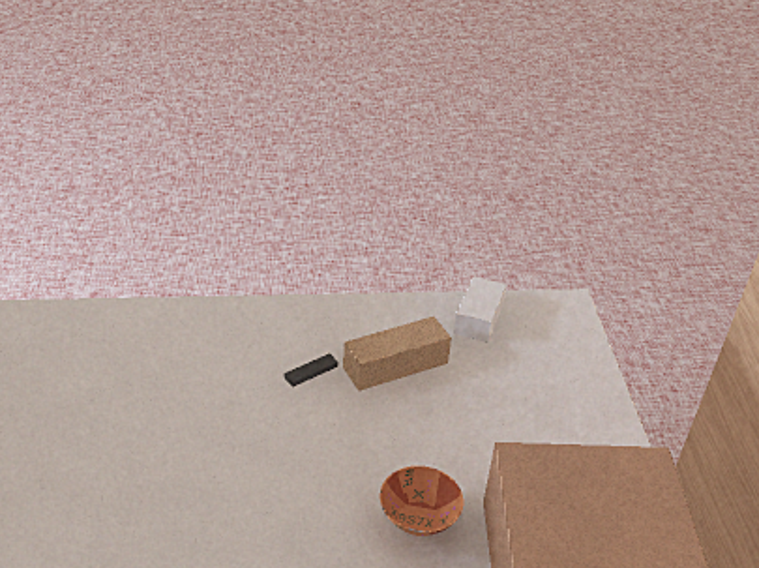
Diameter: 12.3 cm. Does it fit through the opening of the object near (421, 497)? No.
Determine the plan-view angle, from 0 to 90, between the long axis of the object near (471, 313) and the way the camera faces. 17°.
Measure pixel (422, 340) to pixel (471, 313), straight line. 9.2 cm.
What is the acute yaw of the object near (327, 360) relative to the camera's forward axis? 52°.
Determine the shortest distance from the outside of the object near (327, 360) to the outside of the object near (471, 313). 16.4 cm.
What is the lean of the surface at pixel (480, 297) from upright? 90°.
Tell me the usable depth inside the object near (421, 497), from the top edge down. 3.4 cm.
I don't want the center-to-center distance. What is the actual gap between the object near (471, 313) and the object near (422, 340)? 3.5 cm.
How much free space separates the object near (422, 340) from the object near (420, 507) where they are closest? 15.8 cm.
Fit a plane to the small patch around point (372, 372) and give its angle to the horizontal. 89°.
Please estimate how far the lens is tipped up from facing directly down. 51°.
